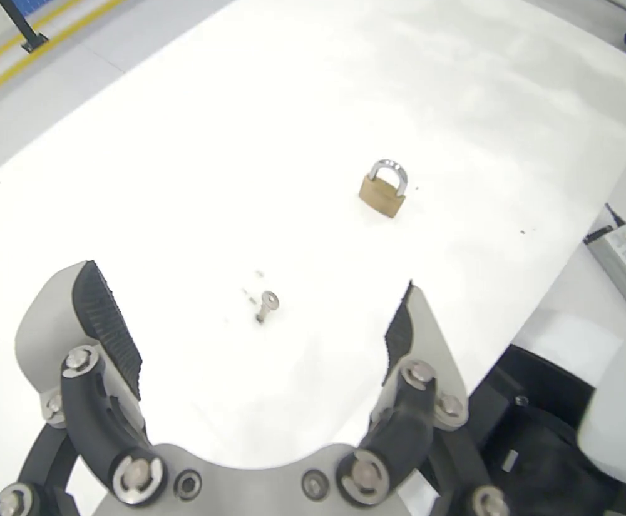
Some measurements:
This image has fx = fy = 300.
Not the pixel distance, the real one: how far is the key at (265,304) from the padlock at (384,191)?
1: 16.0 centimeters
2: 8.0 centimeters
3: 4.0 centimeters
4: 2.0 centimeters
1: 16.0 centimeters
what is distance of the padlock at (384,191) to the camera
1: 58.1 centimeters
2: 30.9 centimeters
2: 30.9 centimeters
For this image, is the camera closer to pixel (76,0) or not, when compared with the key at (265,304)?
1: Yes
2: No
2: No
